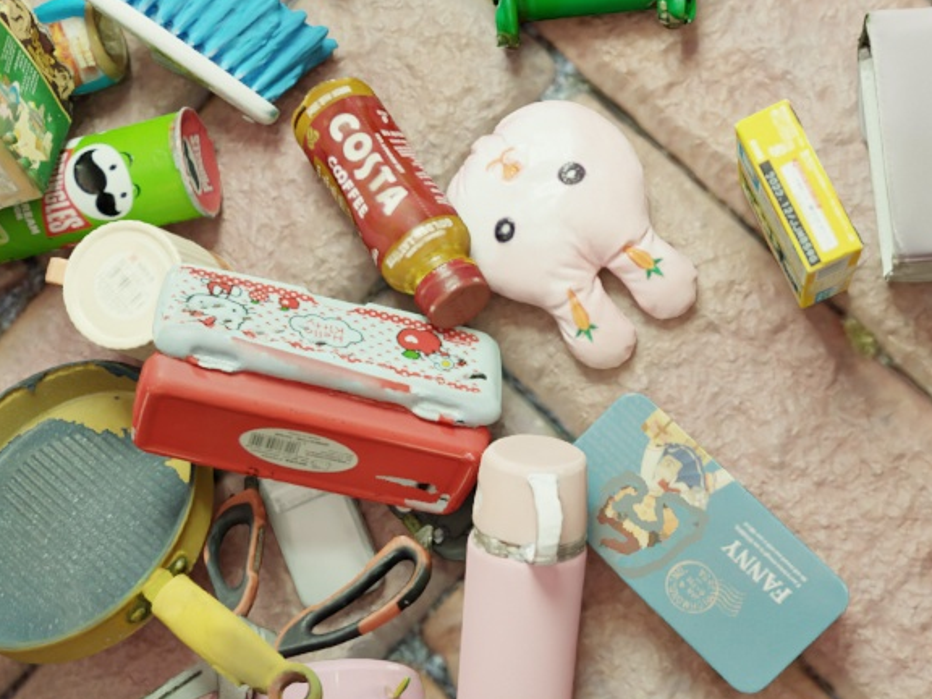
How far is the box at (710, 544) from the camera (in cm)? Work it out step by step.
Endpoints: (578, 436), (801, 652)
Physical size ~ 17.7 cm
Size in pixels = sqrt((801 - 578)**2 + (652 - 436)**2) = 310 px
Focal length ~ 1480 px
Distance = focal length * physical size / size in pixels = 1480 * 17.7 / 310 = 84.5 cm
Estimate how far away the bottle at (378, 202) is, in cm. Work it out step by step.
Endpoints: (318, 85), (468, 321)
Physical size ~ 16.7 cm
Size in pixels = sqrt((468 - 318)**2 + (321 - 85)**2) = 280 px
Distance = focal length * physical size / size in pixels = 1480 * 16.7 / 280 = 88.3 cm
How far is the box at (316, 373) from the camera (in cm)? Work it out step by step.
Endpoints: (142, 364), (489, 443)
Physical size ~ 20.5 cm
Size in pixels = sqrt((489 - 142)**2 + (443 - 364)**2) = 356 px
Distance = focal length * physical size / size in pixels = 1480 * 20.5 / 356 = 85.2 cm
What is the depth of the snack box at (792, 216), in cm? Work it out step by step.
Endpoints: (747, 116), (839, 292)
Physical size ~ 10.8 cm
Size in pixels = sqrt((839 - 747)**2 + (292 - 116)**2) = 199 px
Distance = focal length * physical size / size in pixels = 1480 * 10.8 / 199 = 80.3 cm
